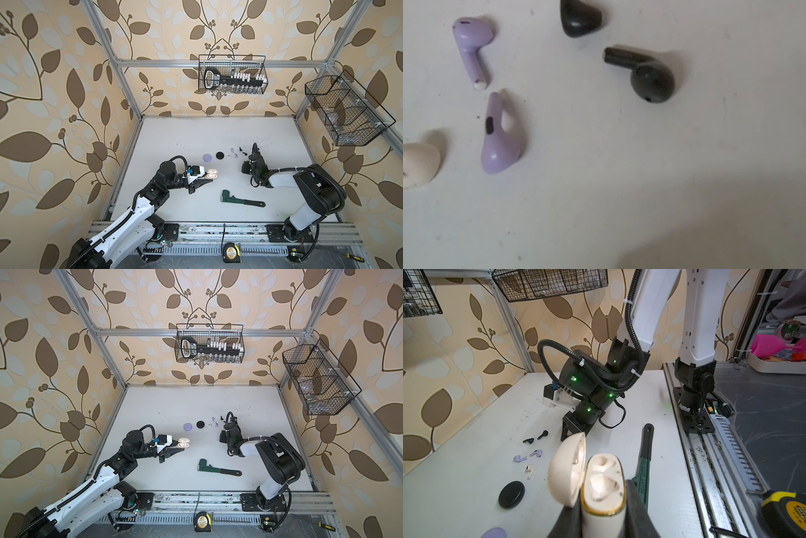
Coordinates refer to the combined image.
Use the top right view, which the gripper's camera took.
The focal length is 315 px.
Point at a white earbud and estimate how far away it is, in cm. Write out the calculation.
Location: (413, 162)
Edges: (405, 143), (414, 188)
Size in the image = √((414 − 405)² + (188 − 143)²) = 46 px
Physical size ≈ 2.0 cm
Distance from the camera = focal length × physical size / size in the image = 315 × 2.0 / 46 = 13.7 cm
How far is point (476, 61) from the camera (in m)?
0.14
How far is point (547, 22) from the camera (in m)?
0.14
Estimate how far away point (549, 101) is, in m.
0.13
